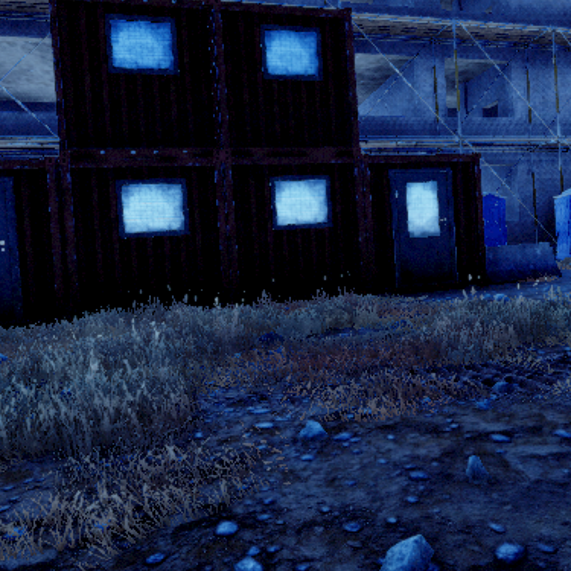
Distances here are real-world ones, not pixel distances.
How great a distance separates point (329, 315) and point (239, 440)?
3424mm

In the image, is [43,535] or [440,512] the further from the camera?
[43,535]

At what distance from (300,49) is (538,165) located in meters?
13.8

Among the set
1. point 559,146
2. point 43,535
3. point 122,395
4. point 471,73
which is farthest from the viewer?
point 471,73

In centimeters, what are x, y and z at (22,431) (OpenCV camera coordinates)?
(-148, 82, 302)

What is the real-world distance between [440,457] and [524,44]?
66.2ft

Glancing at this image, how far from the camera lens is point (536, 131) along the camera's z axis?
59.1 feet

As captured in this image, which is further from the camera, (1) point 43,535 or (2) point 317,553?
(1) point 43,535

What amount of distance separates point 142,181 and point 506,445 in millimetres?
7109

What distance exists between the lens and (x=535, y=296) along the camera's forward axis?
24.0 ft

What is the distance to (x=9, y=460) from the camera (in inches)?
107

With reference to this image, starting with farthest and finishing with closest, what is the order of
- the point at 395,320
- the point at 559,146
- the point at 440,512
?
the point at 559,146, the point at 395,320, the point at 440,512

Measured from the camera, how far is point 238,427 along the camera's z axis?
2874 millimetres

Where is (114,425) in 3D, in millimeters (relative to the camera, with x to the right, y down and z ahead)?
(-892, 739, 2779)

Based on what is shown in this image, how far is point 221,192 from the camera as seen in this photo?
8.23 meters

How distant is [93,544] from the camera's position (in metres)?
1.86

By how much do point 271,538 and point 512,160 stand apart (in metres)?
19.3

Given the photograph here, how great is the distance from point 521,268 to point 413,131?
909 cm

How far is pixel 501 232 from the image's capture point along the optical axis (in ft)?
48.8

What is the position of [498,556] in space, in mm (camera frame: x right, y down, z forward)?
(669, 837, 1508)

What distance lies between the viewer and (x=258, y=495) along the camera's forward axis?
2065mm

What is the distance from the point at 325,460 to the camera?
2.32 metres

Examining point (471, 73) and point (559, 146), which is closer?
point (559, 146)
